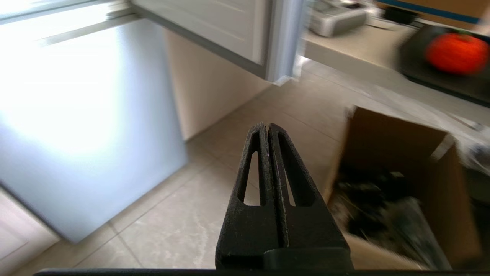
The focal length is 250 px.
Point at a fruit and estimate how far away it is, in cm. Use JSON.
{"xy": [456, 52], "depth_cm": 44.1}
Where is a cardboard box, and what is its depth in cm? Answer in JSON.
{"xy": [390, 144], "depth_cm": 113.0}
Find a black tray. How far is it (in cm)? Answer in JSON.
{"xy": [468, 87], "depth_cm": 44.1}
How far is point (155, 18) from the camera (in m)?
0.698
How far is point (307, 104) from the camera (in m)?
1.729
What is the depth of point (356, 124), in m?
1.139
